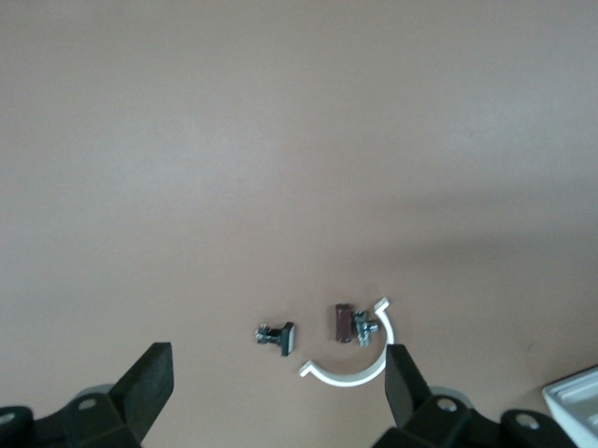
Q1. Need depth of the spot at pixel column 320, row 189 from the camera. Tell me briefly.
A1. Estimated at 60.5 centimetres.

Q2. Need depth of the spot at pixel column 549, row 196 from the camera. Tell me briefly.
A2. Estimated at 59.0 centimetres.

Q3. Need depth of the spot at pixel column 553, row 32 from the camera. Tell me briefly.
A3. Estimated at 55.6 centimetres.

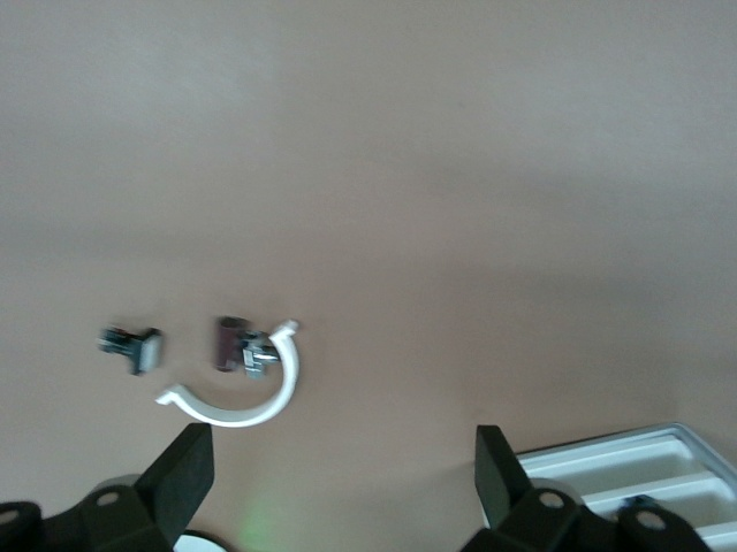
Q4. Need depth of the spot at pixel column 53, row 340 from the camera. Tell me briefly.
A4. Estimated at 54.3 centimetres.

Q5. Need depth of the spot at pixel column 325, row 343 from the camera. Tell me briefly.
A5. Estimated at 54.9 centimetres.

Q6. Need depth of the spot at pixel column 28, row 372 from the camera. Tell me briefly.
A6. Estimated at 55.6 centimetres.

